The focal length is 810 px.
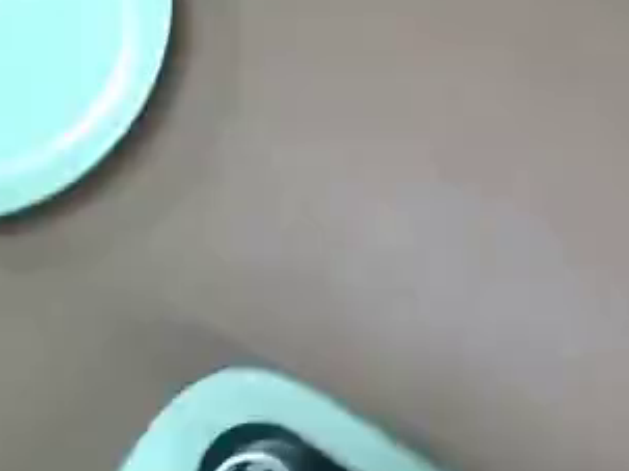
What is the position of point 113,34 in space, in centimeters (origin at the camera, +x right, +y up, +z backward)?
(-9.0, 9.1, -39.6)

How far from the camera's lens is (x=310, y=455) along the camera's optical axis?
1.025 ft

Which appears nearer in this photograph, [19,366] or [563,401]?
[563,401]

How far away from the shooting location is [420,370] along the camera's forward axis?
1.198ft

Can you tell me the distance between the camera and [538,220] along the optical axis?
366 millimetres

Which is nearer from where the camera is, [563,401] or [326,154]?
[563,401]

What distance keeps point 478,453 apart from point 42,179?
0.23m

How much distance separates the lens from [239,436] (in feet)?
1.04

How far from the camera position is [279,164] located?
1.262 feet

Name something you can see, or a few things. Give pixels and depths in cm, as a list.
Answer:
- tabletop (596,191): 36.4 cm

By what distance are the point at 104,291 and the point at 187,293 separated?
0.04 meters

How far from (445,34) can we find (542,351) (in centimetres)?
15.5

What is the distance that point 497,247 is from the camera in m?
0.37

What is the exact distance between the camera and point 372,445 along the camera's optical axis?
311mm

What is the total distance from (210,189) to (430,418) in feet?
0.48

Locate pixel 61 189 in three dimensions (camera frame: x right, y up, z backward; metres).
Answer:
(-0.115, 0.020, -0.395)

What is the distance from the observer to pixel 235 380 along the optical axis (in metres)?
0.32
